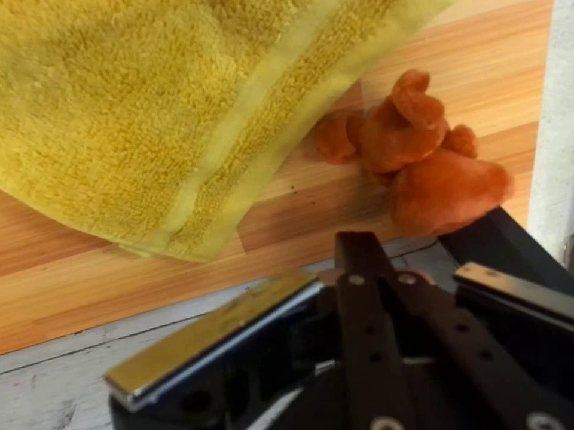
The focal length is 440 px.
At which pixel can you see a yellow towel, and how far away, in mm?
(116,107), 165 mm

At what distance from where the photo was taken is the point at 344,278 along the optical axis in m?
0.120

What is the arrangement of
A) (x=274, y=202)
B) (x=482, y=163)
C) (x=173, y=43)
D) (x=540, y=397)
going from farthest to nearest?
1. (x=274, y=202)
2. (x=482, y=163)
3. (x=173, y=43)
4. (x=540, y=397)

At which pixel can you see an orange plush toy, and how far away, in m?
[427, 180], 0.176 m

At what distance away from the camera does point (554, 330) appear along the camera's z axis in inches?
4.05

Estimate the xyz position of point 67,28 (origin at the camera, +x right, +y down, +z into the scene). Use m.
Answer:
(-0.075, -0.064, 0.149)

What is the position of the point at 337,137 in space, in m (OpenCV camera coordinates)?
(0.022, -0.034, 0.190)

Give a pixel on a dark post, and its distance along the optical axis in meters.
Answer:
(511, 248), 0.172 meters

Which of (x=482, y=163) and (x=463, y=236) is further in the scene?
(x=463, y=236)

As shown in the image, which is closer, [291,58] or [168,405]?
[168,405]

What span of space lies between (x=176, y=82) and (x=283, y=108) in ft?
0.142

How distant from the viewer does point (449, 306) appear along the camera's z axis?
106 mm

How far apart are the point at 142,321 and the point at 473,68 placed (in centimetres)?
21.0

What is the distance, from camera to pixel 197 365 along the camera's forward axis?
0.090 metres

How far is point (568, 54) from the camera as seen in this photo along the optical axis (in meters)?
0.755

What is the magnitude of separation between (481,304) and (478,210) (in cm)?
6.8

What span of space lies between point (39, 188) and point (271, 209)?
10.3cm

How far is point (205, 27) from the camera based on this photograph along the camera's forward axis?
0.155 meters

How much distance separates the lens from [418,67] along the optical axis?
0.191 m

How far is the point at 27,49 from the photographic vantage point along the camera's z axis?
0.495 feet
